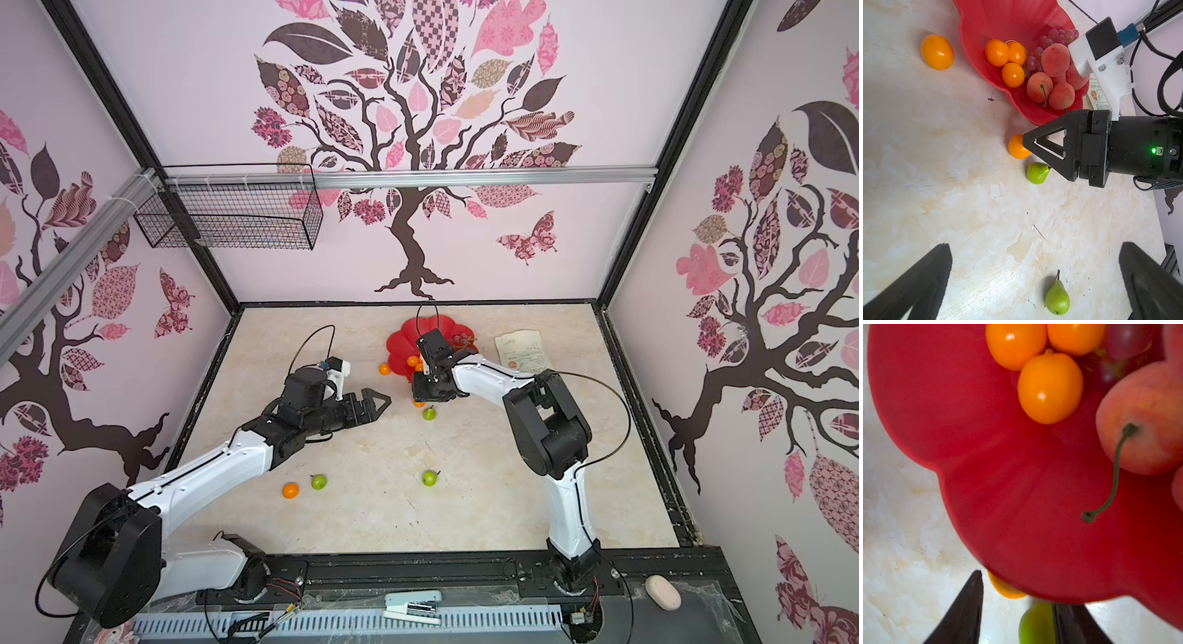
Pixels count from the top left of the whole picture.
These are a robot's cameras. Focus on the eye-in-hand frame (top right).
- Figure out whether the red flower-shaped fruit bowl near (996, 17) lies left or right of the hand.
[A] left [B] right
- [A] left
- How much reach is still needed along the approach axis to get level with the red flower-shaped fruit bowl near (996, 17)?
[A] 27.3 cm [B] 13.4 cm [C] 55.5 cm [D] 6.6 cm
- [A] 27.3 cm
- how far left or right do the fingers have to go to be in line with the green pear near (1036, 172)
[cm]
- Right 0.7 cm
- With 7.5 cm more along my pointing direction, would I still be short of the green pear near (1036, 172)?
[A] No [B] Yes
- [B] Yes
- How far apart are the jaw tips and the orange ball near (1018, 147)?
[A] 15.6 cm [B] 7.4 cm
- [A] 15.6 cm
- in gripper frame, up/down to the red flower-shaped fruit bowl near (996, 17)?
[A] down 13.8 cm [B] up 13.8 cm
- [B] up 13.8 cm
